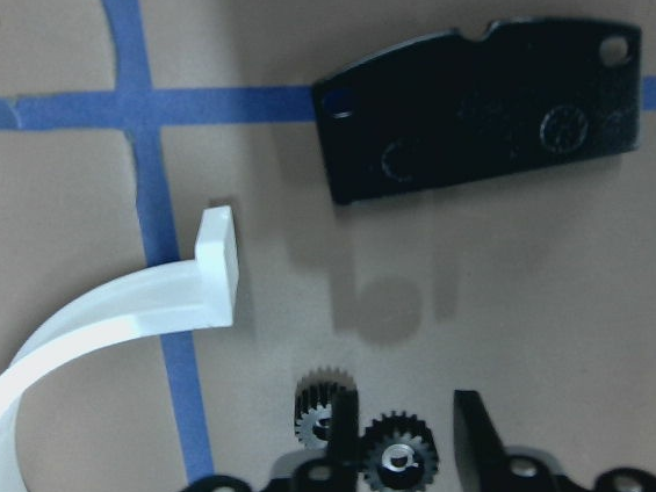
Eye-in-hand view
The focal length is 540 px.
finger-to-bearing gear at x=312, y=407 gap (centimetres): 3.4
